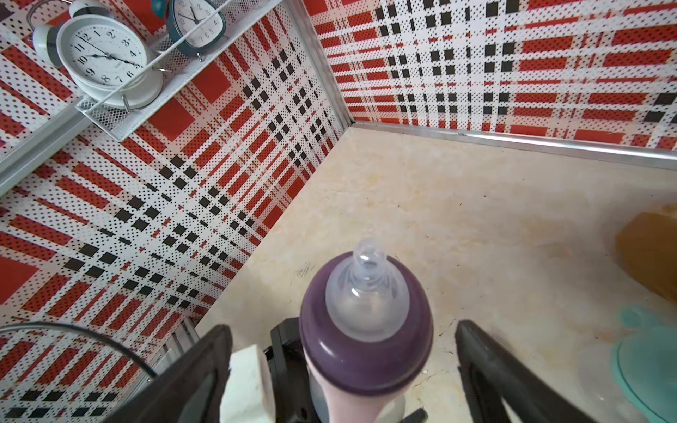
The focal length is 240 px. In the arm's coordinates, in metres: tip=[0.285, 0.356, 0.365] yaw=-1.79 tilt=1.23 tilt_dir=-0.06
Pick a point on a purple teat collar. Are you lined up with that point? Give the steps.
Purple teat collar: pixel (366, 351)
Spot straight below the gripper: (440, 410)
Gap right in the image ≈ 0.009 m (as if seen from straight overhead; perspective puts the point's pixel left of the landing spot)
Gap up in the image ≈ -0.002 m
Image right, in the arm's axes = (cos(yaw), sin(yaw)) = (cos(-1.79), sin(-1.79)) = (-0.217, -0.976)
Image up, in the arm's axes = (-sin(yaw), cos(yaw)) = (0.976, -0.217)
Move = gap right · image right + gap up · image up = 0.009 · (-0.217, -0.976) + (-0.002) · (0.976, -0.217) = (-0.004, -0.008) m
Goal = tip + move = (0.285, 0.356) + (-0.004, -0.008) = (0.281, 0.348) m
Length of the move = √((-0.004)² + (-0.008)²) = 0.009 m
Lined up (within 0.02 m)? 0.009 < 0.02, so yes
